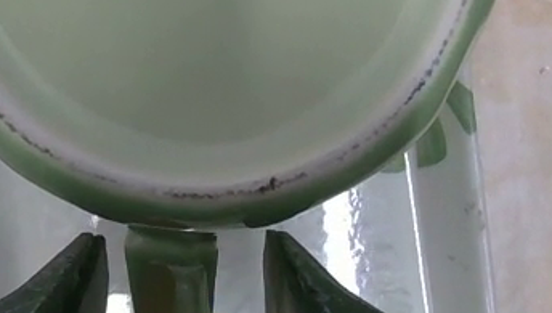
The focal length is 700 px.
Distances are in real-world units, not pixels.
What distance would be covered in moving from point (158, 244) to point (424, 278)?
3.94 inches

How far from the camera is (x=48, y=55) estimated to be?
89 millimetres

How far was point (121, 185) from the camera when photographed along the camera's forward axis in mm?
91

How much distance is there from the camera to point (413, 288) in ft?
0.61

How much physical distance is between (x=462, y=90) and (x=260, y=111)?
0.09 m

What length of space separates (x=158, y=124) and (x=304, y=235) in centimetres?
9.8

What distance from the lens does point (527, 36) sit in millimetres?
185

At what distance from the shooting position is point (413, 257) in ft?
0.61

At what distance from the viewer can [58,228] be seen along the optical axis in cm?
17.6

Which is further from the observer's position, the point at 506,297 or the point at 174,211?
the point at 506,297

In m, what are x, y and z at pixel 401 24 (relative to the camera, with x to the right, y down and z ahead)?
(0.016, -0.017, 0.092)

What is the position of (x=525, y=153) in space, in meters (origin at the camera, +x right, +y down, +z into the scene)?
(0.065, -0.001, 0.190)

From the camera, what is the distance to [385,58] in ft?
0.30

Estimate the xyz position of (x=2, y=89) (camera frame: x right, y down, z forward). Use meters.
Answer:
(-0.036, -0.009, 0.088)

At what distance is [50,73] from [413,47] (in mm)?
48

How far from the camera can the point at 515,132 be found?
189 mm

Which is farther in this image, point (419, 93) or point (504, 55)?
point (504, 55)

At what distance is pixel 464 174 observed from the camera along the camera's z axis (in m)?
0.17

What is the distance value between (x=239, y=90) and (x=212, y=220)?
1.8 cm

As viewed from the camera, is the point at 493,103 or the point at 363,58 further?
the point at 493,103
